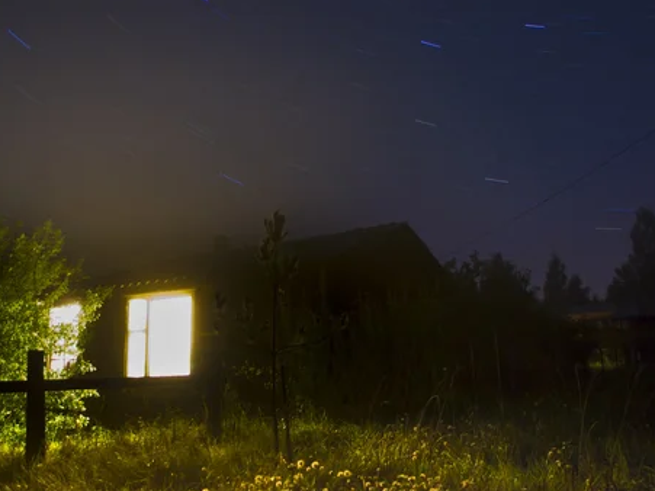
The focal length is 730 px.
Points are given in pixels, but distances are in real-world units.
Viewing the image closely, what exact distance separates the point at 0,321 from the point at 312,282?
815 cm

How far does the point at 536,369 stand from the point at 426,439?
596 cm

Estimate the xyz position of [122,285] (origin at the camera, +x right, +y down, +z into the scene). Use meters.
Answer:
(-4.17, 0.81, 15.08)

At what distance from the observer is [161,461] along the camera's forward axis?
6.45 m

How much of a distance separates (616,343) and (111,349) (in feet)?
33.0

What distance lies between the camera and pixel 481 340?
475 inches

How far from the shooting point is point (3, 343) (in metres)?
9.53

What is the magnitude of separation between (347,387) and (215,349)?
8.16 ft

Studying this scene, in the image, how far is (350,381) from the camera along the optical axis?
416 inches

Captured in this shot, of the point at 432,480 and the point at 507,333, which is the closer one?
the point at 432,480

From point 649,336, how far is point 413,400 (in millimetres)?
10431

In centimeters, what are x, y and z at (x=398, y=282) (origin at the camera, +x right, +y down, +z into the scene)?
(179, 93, 1845)

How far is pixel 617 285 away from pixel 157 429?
68.8 metres

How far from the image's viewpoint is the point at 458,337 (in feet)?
39.0

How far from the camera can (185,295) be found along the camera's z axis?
14028 millimetres

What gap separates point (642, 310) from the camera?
1512 inches

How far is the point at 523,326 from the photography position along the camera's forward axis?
13093 mm

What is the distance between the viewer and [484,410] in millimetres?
9929

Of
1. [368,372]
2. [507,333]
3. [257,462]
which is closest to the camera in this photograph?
[257,462]

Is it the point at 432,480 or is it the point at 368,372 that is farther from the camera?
the point at 368,372

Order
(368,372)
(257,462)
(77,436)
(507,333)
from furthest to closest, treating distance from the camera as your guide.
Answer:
(507,333), (368,372), (77,436), (257,462)

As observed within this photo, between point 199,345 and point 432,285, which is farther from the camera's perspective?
point 432,285

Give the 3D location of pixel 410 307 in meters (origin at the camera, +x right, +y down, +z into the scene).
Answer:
(1.36, 1.02, 12.08)
